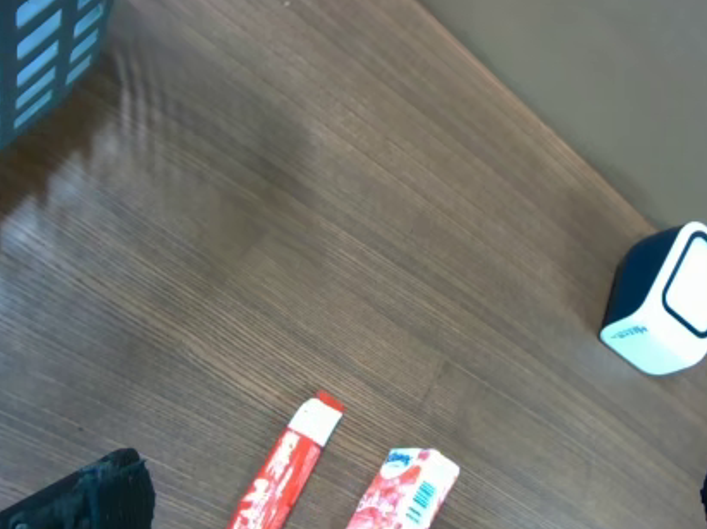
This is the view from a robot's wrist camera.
**Question:** the spot at pixel (580, 143) further from lens than the spot at pixel (231, 85)
Return a boolean.
**Answer:** True

**Question:** What is the distance between the camera and the spot at pixel (668, 440)? Reply in plain English.
**Answer:** The depth is 19.6 inches.

**Question:** Where along the depth axis is the spot at pixel (417, 351), counting from the camera? Reply in plain English.
**Answer:** Close to 16.3 inches.

**Question:** in the picture how much farther away the spot at pixel (503, 356) is than the spot at pixel (178, 380)
Reply in plain English.
**Answer:** The spot at pixel (503, 356) is farther by 4.0 inches.

